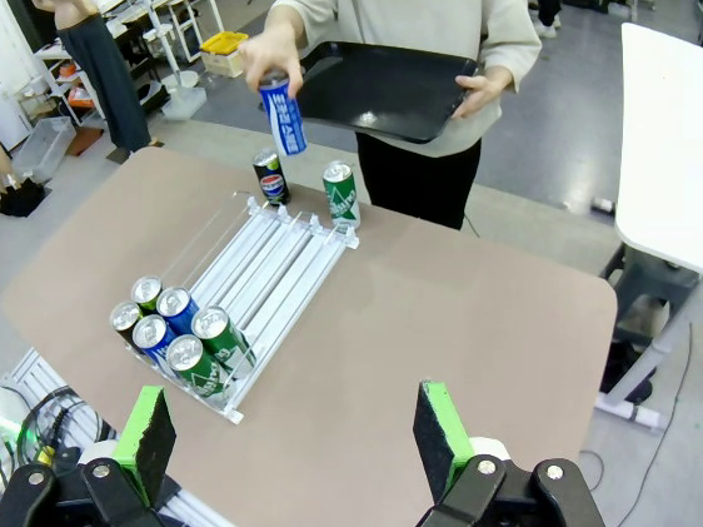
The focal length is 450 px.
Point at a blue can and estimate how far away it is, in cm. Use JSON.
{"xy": [175, 307], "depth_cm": 61.4}
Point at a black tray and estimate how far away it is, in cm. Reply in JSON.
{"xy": [393, 92], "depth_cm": 75.3}
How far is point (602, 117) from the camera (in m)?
2.205
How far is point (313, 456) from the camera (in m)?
0.578
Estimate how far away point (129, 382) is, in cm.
71.6
